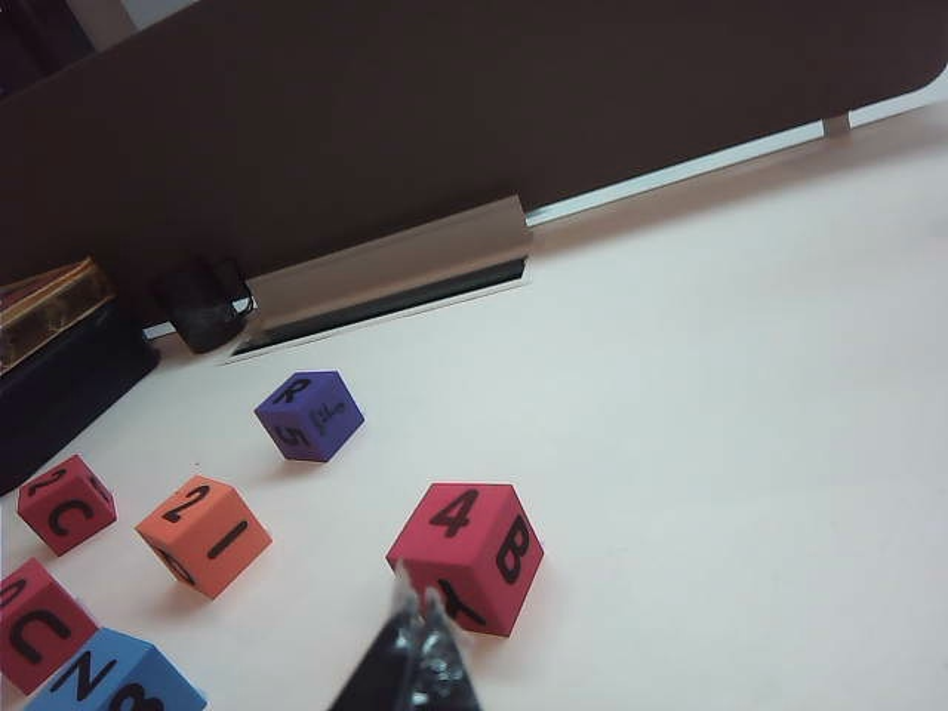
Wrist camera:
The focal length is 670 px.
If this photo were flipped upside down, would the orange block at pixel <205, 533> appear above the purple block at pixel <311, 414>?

yes

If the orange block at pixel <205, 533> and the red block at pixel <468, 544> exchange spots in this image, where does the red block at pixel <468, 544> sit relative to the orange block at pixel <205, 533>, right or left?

left

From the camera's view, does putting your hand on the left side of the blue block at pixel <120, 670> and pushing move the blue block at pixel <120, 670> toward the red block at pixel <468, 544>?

yes

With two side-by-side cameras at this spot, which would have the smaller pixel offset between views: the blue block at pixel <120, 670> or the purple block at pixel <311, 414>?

the purple block

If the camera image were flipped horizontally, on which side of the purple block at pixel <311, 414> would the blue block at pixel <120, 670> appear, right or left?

right

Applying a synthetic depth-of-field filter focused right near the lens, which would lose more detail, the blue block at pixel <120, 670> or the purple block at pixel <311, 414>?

the purple block

